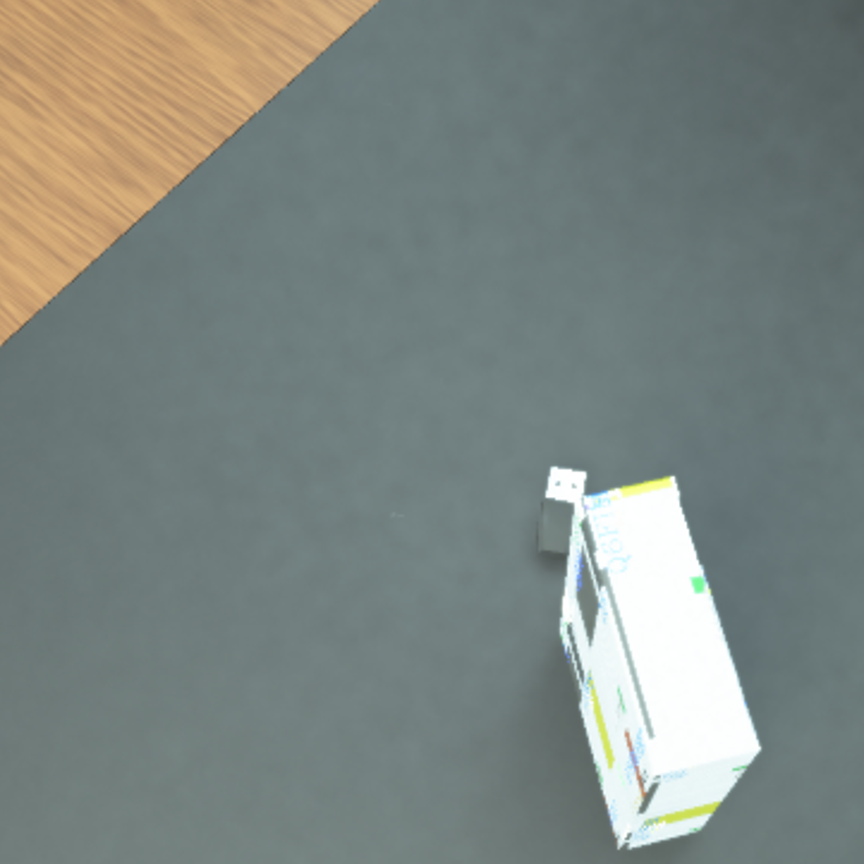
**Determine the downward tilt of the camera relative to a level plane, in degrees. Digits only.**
65

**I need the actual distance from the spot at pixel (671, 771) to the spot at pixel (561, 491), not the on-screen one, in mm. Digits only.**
161

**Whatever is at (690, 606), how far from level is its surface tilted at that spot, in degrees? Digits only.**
0

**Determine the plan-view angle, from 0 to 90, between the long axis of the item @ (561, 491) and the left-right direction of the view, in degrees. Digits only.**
78

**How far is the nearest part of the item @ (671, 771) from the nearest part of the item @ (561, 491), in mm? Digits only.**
23

